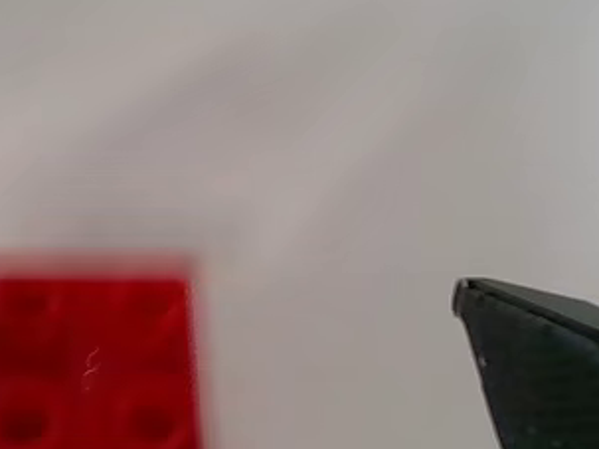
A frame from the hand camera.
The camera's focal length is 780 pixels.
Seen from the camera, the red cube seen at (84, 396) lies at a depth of 10 centimeters.
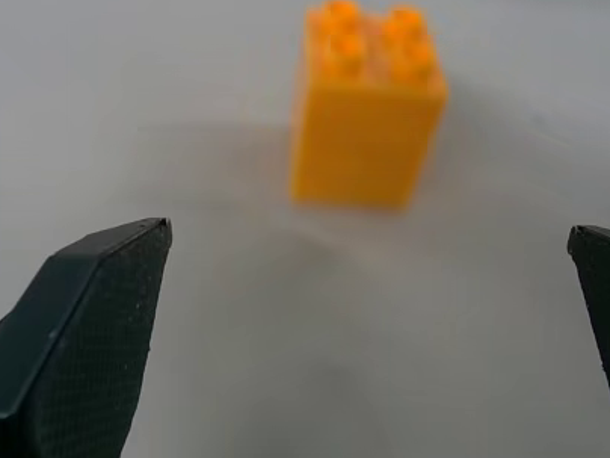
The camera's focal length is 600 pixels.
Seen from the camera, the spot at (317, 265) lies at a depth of 15 centimeters.
